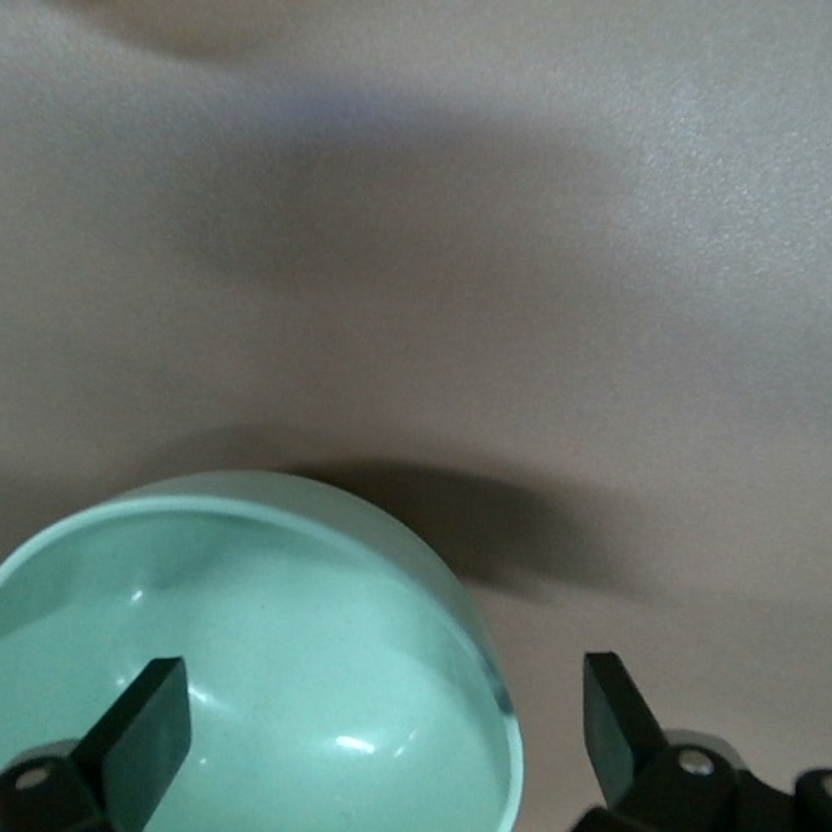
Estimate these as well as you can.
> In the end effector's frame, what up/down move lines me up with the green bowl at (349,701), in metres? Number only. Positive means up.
-0.028
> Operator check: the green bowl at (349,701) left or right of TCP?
left
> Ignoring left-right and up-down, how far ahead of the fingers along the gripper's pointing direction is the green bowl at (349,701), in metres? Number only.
0.033
